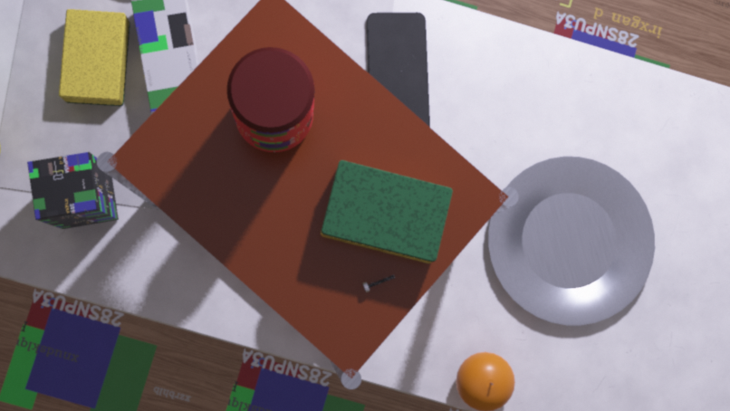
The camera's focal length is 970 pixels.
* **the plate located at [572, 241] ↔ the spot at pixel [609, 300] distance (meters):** 0.09
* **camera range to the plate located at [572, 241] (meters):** 1.25
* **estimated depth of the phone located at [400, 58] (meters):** 1.25
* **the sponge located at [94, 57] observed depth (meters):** 1.20
